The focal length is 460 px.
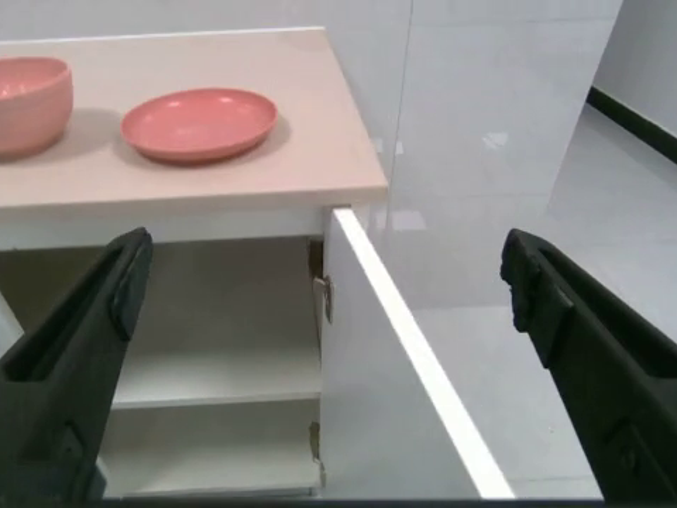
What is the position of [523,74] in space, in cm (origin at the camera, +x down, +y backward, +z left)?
(-37.1, -98.3, -37.9)

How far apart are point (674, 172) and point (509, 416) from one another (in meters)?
1.28

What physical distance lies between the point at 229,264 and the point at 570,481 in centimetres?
80.5

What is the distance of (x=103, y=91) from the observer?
567 mm

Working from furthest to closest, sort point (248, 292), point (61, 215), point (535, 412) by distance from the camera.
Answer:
point (535, 412)
point (248, 292)
point (61, 215)

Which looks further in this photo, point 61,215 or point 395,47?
point 395,47

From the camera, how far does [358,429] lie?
453 millimetres

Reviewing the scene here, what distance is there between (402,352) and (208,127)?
0.33 m

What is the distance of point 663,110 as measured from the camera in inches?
73.86

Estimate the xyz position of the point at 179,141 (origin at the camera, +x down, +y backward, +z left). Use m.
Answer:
(-0.116, -0.464, 0.166)

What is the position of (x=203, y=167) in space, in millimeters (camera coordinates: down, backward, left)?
(-81, -424, 128)

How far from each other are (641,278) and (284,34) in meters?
1.22

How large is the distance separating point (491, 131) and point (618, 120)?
52.87 inches

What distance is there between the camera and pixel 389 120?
101.3 cm

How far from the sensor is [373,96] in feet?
3.20

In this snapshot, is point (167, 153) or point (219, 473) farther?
point (219, 473)

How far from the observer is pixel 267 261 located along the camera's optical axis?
2.704 feet

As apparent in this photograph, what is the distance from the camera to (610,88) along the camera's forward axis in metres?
2.13

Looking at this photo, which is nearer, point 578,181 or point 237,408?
point 237,408

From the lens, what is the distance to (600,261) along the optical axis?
56.03 inches

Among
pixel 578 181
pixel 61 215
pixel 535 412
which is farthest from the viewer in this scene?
pixel 578 181

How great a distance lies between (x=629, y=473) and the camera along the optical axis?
0.262 ft

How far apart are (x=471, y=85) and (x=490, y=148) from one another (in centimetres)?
17.0
